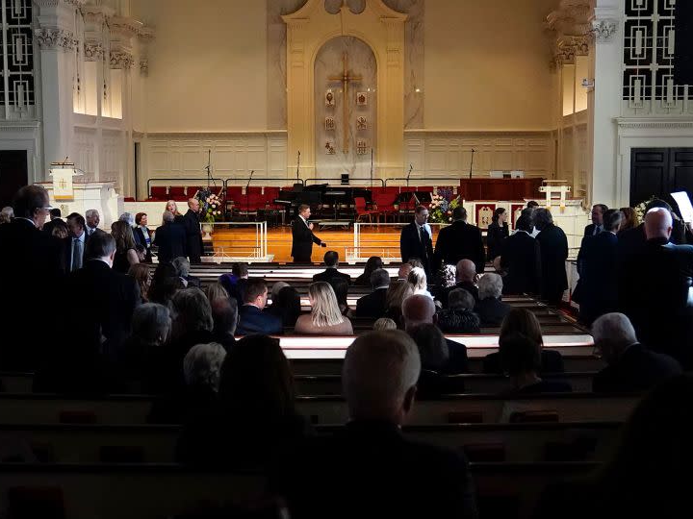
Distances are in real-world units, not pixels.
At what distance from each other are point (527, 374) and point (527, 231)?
769 cm

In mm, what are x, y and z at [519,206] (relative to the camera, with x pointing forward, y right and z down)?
(22382, 3872, -1197)

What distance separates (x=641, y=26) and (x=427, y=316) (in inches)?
673

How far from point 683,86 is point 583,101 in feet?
14.7

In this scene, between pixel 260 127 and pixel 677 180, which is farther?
pixel 260 127

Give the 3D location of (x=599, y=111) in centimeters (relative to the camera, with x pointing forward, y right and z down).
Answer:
(2131, 539, -317)

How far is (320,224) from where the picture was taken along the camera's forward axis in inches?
988

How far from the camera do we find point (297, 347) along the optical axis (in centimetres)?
750

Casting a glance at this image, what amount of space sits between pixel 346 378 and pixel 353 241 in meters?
19.4

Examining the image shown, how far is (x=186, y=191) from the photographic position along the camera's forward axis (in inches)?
1107

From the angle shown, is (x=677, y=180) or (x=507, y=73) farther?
(x=507, y=73)

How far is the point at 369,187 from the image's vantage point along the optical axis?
2708 cm

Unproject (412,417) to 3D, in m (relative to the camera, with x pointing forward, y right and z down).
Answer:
(5.26, 0.35, 0.83)

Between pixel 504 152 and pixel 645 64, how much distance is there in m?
8.38

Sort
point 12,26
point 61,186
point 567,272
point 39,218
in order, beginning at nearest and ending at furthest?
point 39,218 → point 567,272 → point 61,186 → point 12,26

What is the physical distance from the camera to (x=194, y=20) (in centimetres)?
3001

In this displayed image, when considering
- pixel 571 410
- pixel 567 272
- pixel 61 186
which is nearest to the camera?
pixel 571 410

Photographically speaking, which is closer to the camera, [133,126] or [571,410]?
[571,410]

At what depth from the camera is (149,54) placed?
30.1 meters

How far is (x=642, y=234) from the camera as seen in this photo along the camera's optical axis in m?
8.57

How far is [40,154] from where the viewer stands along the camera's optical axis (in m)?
22.8

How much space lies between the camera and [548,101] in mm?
29801

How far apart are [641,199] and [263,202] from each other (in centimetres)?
993
